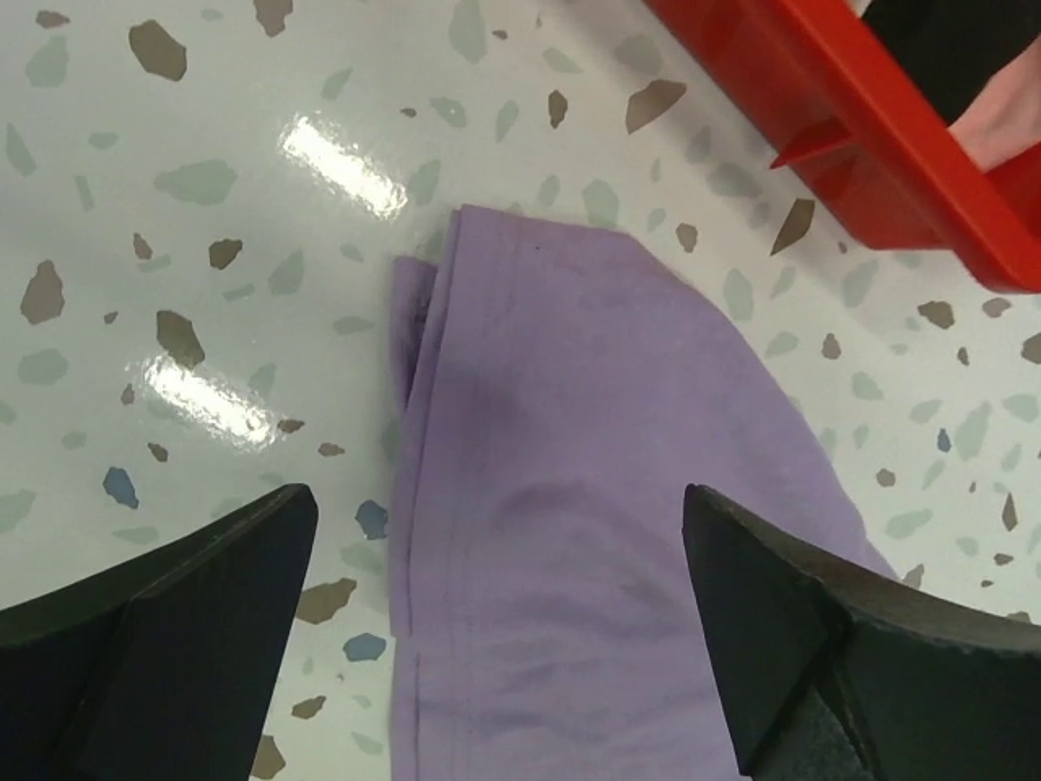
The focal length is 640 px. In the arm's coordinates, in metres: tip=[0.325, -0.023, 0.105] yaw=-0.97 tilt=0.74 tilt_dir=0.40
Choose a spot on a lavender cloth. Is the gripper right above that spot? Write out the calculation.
Lavender cloth: pixel (579, 389)
Going straight down, the gripper lands at: (462, 433)
Offset right in the picture ≈ 0.045 m
Offset up in the picture ≈ 0.016 m
Picture right, in the arm's axes = (cos(yaw), sin(yaw)) = (cos(-0.97), sin(-0.97)) = (0.565, -0.825)
Picture up, in the arm's axes = (-sin(yaw), cos(yaw)) = (0.825, 0.565)
Move = offset right * picture right + offset up * picture up = 0.045 * (0.565, -0.825) + 0.016 * (0.825, 0.565) = (0.039, -0.028) m
Goal = tip + move = (0.325, -0.023) + (0.039, -0.028) = (0.364, -0.051) m
Length of the move = sqrt(0.039^2 + (-0.028)^2) = 0.048 m
Lined up (within 0.02 m)? 0.048 >= 0.02, so no
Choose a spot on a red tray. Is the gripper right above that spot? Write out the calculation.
Red tray: pixel (804, 69)
Going straight down, the gripper lands at: (462, 433)
Offset right in the picture ≈ 0.086 m
Offset up in the picture ≈ 0.110 m
Picture right, in the arm's axes = (cos(yaw), sin(yaw)) = (cos(-0.97), sin(-0.97)) = (0.565, -0.825)
Picture up, in the arm's axes = (-sin(yaw), cos(yaw)) = (0.825, 0.565)
Move = offset right * picture right + offset up * picture up = 0.086 * (0.565, -0.825) + 0.110 * (0.825, 0.565) = (0.139, -0.009) m
Goal = tip + move = (0.325, -0.023) + (0.139, -0.009) = (0.464, -0.032) m
Length of the move = sqrt(0.139^2 + (-0.009)^2) = 0.139 m
Lined up (within 0.02 m)? 0.139 >= 0.02, so no
